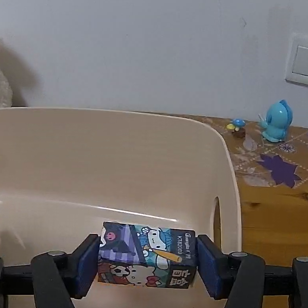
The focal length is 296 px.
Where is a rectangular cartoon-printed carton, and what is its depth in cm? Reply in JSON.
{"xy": [148, 260], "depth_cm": 12.6}
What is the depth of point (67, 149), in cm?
29.5
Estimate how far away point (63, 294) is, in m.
0.07
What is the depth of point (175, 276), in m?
0.13
